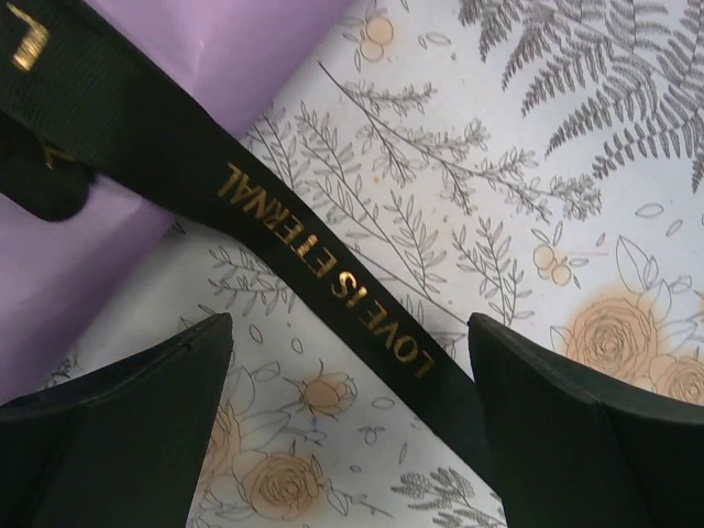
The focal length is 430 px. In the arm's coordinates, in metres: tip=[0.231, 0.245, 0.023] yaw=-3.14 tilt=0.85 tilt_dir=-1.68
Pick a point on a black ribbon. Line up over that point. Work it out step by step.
Black ribbon: pixel (81, 88)
Going straight down, the gripper lands at: (345, 320)
Error right in the picture: about -0.060 m
Error up in the picture: about 0.057 m
Picture right, in the arm's axes = (cos(yaw), sin(yaw)) = (cos(-3.14), sin(-3.14)) = (-1.000, -0.002)
Picture up, in the arm's axes = (-sin(yaw), cos(yaw)) = (0.002, -1.000)
Move = error right * picture right + error up * picture up = -0.060 * (-1.000, -0.002) + 0.057 * (0.002, -1.000) = (0.060, -0.057) m
Target = tip + move = (0.231, 0.245) + (0.060, -0.057) = (0.291, 0.188) m
Distance to move = sqrt(0.060^2 + (-0.057)^2) = 0.083 m
Lined up before moving (within 0.02 m)? 0.083 >= 0.02, so no
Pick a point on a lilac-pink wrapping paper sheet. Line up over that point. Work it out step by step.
Lilac-pink wrapping paper sheet: pixel (231, 52)
Going straight down, the gripper lands at: (345, 320)
Error right in the picture: about -0.033 m
Error up in the picture: about 0.073 m
Picture right, in the arm's axes = (cos(yaw), sin(yaw)) = (cos(-3.14), sin(-3.14)) = (-1.000, -0.002)
Picture up, in the arm's axes = (-sin(yaw), cos(yaw)) = (0.002, -1.000)
Move = error right * picture right + error up * picture up = -0.033 * (-1.000, -0.002) + 0.073 * (0.002, -1.000) = (0.033, -0.073) m
Target = tip + move = (0.231, 0.245) + (0.033, -0.073) = (0.264, 0.172) m
Distance to move = sqrt(0.033^2 + (-0.073)^2) = 0.080 m
Lined up before moving (within 0.02 m)? 0.080 >= 0.02, so no
